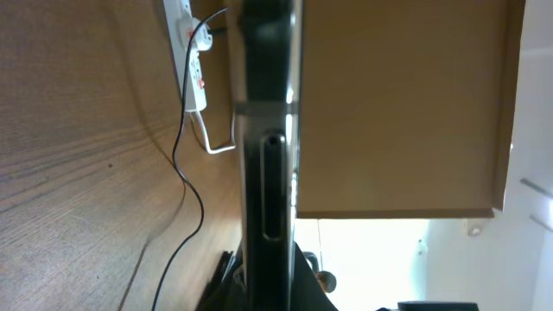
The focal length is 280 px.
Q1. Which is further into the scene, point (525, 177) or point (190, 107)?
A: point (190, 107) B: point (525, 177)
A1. B

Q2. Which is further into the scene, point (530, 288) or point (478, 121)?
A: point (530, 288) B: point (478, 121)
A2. A

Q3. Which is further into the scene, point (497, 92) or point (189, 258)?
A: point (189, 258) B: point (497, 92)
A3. B

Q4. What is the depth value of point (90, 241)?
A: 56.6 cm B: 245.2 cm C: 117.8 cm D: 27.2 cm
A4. D

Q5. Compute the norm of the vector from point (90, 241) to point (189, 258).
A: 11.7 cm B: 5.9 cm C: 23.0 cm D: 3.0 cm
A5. C

